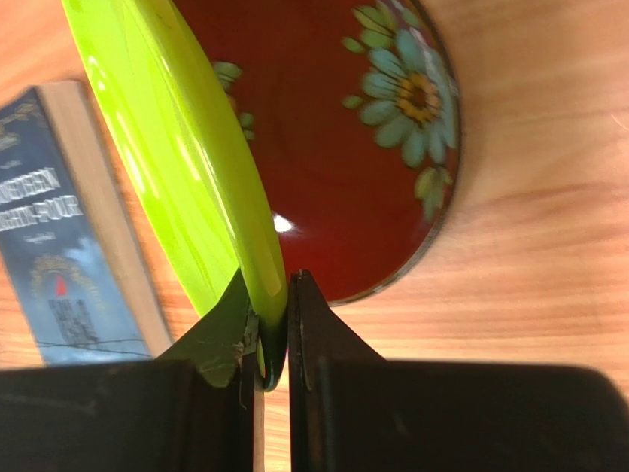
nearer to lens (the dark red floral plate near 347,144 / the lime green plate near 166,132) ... lime green plate
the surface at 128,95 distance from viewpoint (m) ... 0.168
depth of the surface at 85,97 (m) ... 0.274
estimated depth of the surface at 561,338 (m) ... 0.199
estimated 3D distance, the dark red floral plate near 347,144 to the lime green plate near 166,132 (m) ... 0.069
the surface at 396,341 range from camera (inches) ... 9.3
